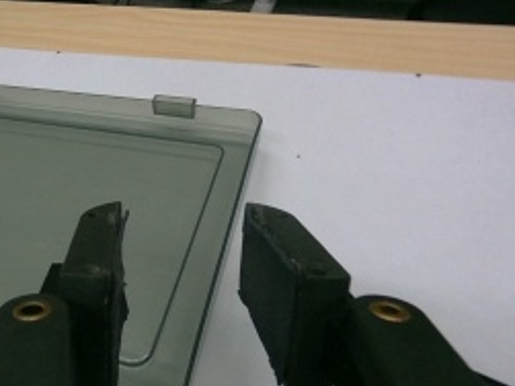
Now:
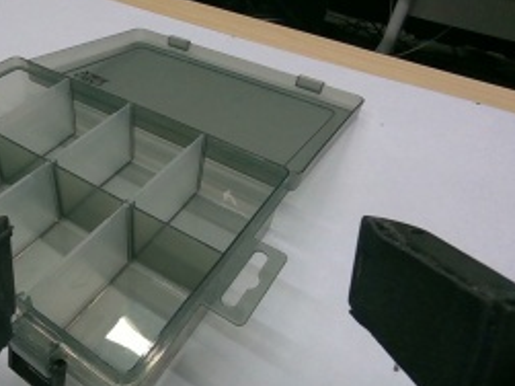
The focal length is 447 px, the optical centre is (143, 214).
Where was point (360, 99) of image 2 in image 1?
[256, 118]
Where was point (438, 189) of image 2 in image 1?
[417, 268]
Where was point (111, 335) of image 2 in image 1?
out of view
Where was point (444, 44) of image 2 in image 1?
out of view
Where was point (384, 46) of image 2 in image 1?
out of view
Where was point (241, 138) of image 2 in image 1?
hidden
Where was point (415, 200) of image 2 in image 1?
hidden
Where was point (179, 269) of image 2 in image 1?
out of view
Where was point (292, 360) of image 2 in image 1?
out of view
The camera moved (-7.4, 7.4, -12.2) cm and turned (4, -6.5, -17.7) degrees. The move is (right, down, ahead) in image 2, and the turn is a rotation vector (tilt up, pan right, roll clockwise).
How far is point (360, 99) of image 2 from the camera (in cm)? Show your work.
Same point in image 1: (256, 118)
Lens distortion: small
With the camera's turn undone = (256, 118) rotated by (-4, 6.5, 17.7) degrees = (330, 194)
Disparity in y = 194 - 99 = 95 px
Pixels from centre = 194 - 214 = -20 px
Depth = (focal length × move down - pixels from centre × move ahead) / disparity = (447 × 7.4 - (-20) × (-12.2)) / 95 = (3307.8 - 244) / 95 = 3063.8 / 95 = 32.3 cm
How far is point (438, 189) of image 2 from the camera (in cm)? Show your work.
Same point in image 1: (417, 268)
Lens distortion: small
With the camera's turn undone = (417, 268) rotated by (-4, 6.5, 17.7) degrees = (459, 403)
Disparity in y = 403 - 189 = 214 px
Pixels from centre = 403 - 214 = 189 px
Depth = (focal length × move down - pixels from centre × move ahead) / disparity = (447 × 7.4 - 189 × (-12.2)) / 214 = (3307.8 - (-2305.8)) / 214 = 5613.6 / 214 = 26.2 cm
